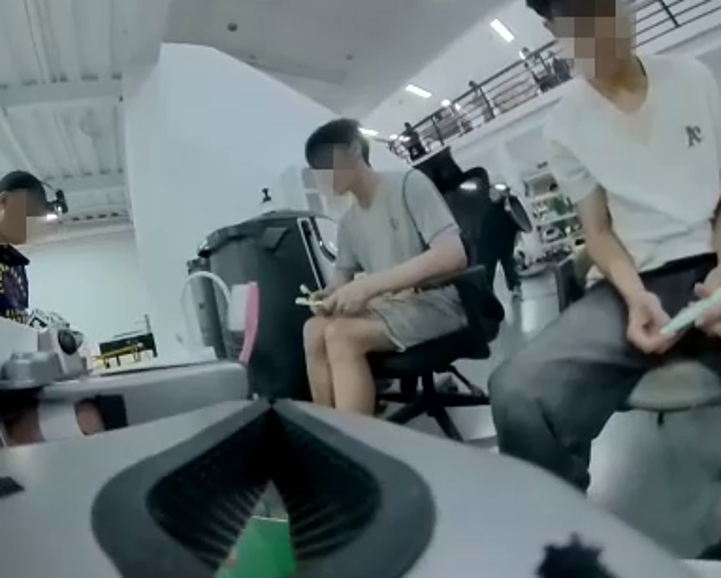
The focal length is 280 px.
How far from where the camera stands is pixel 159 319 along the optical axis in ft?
4.067

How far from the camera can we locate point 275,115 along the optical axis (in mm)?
2692

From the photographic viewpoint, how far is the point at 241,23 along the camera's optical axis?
348.7cm

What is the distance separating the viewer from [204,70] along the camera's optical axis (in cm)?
214.5

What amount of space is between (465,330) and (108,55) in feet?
8.637

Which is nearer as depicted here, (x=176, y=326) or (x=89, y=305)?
(x=176, y=326)

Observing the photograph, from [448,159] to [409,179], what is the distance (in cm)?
33.9

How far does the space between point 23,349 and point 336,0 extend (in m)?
6.369

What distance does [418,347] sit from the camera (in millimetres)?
886

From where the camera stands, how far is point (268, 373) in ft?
3.844

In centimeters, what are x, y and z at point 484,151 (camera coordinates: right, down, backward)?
(259.4, -263.8, -536.1)

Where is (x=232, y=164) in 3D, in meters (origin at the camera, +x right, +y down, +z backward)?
(-1.116, -1.130, -2.223)

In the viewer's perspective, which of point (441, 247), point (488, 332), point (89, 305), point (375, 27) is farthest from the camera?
point (375, 27)

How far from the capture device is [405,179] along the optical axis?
93.5 cm

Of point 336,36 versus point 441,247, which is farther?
point 336,36

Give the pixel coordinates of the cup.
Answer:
[255,565]

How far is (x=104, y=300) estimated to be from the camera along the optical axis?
2.940m

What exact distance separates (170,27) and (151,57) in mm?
3844
